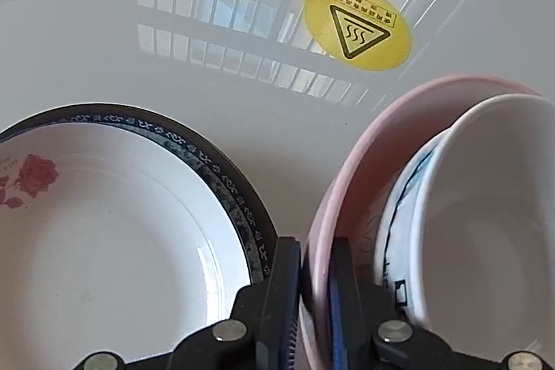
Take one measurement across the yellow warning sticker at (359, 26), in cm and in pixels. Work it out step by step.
Actual size ≈ 10.1 cm
Opposite edges: (304, 2), (410, 50)
Size in pixels = √((410 - 304)² + (50 - 2)²) = 116 px
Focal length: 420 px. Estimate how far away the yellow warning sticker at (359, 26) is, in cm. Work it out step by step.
Depth = focal length · actual size / size in pixels = 420 · 10.1 / 116 = 36.6 cm
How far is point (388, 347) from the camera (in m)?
0.07
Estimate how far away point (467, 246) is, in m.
0.15
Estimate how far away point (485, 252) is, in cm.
14.9
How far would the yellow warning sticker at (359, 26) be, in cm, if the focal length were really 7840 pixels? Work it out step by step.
Depth = focal length · actual size / size in pixels = 7840 · 10.1 / 116 = 682.6 cm
